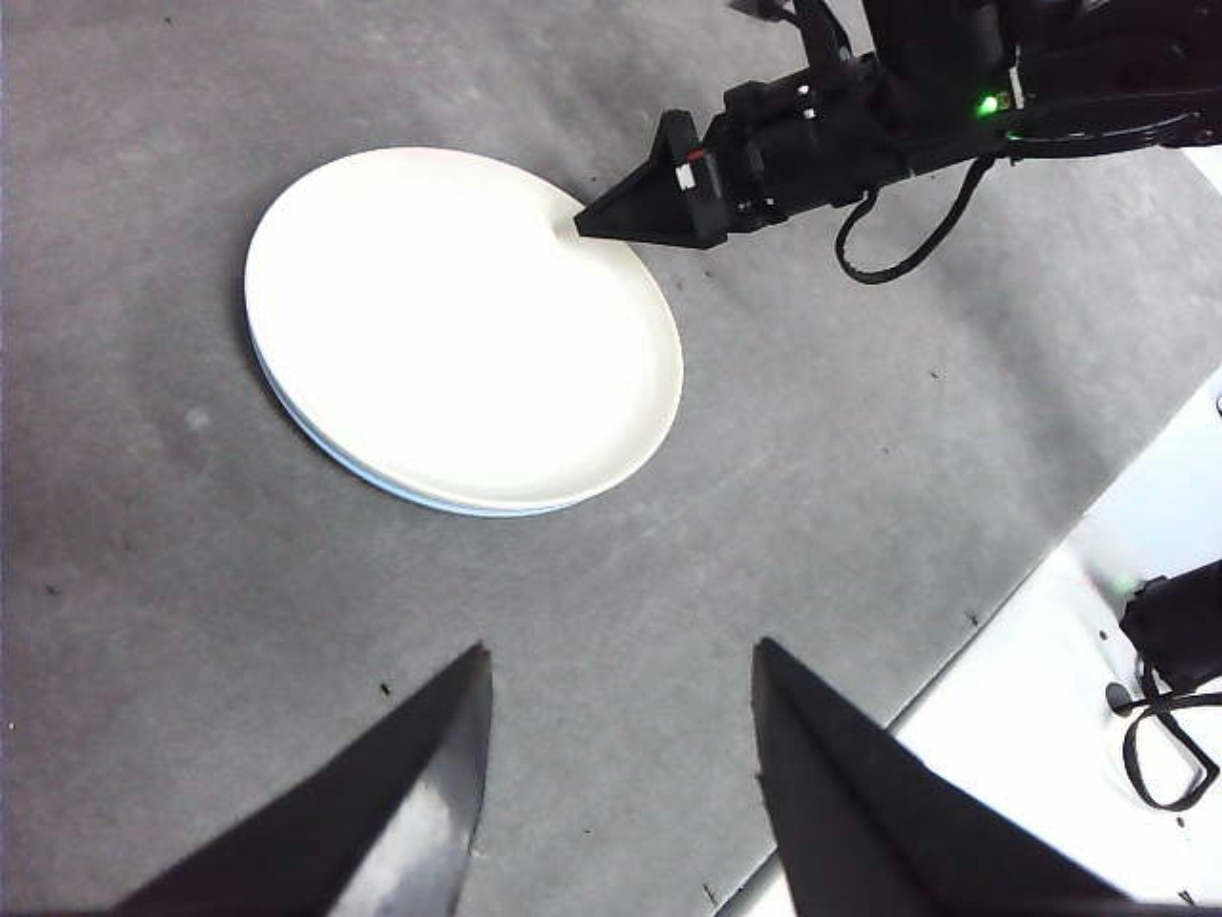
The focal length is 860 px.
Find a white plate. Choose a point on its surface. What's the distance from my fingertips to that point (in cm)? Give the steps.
Where the fingertips would meet: pixel (632, 668), depth ≈ 12.3 cm
White plate: pixel (482, 354), depth ≈ 41.8 cm
Ahead = object depth - fingertip depth = 41.8 - 12.3 = 29.5 cm
Right of the fingertips ≈ -7.0 cm
Down from the fingertips ≈ -8.0 cm
Distance = sqrt(ahead^2 + right^2 + down^2) = sqrt(29.5^2 + (-7.0)^2 + (-8.0)^2) = 31.4 cm
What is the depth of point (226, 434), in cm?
36.2
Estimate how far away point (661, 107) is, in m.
0.567
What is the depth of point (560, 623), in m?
0.388
